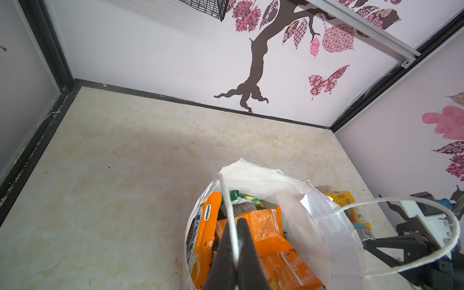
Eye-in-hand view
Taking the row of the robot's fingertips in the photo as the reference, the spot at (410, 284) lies below it.
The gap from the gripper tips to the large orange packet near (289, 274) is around 0.203 meters.
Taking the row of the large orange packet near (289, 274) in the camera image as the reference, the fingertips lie above it.
